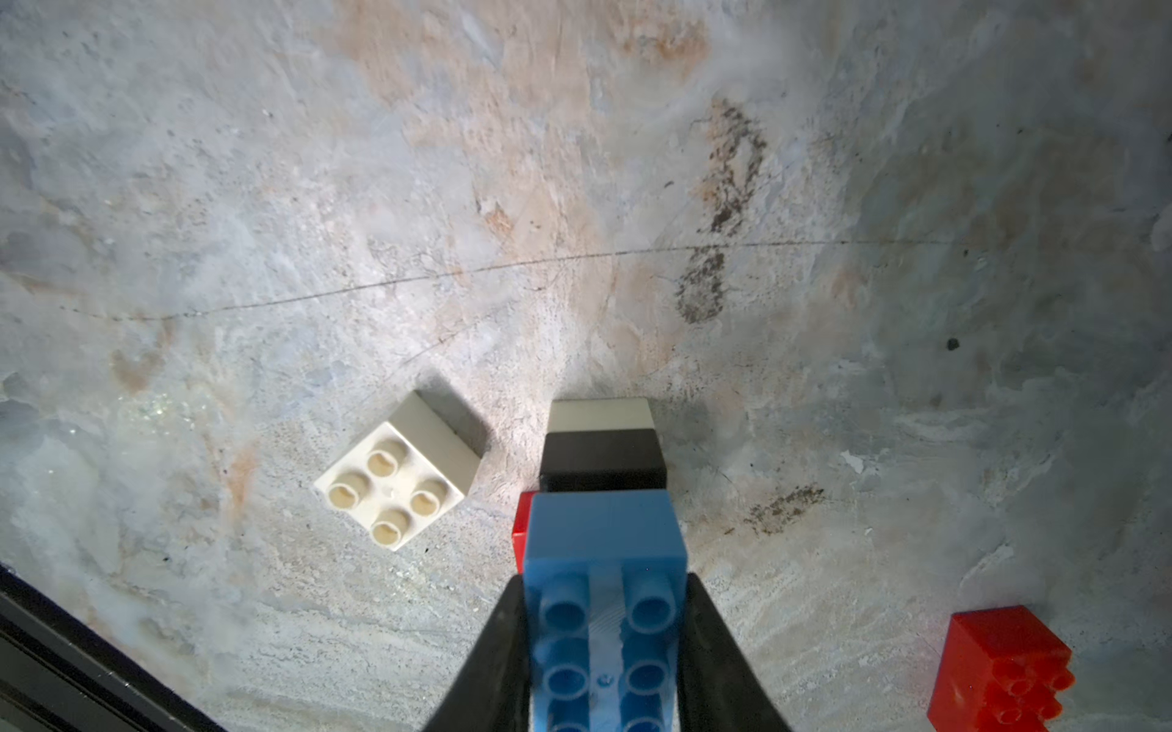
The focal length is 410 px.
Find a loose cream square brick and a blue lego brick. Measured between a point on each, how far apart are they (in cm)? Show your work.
Loose cream square brick: at (395, 482), depth: about 12.1 cm
Blue lego brick: at (606, 571), depth: about 8.1 cm
Difference in the image plane: about 6.1 cm
Depth difference = 12.1 - 8.1 = 4.0 cm
Total distance = sqrt(difference in the image plane^2 + depth difference^2) = sqrt(6.1^2 + 4.0^2) = 7.3 cm
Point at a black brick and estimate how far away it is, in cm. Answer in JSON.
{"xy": [603, 459], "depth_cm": 10.9}
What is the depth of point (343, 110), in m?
0.105
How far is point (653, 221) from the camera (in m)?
0.119
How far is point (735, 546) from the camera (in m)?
0.160
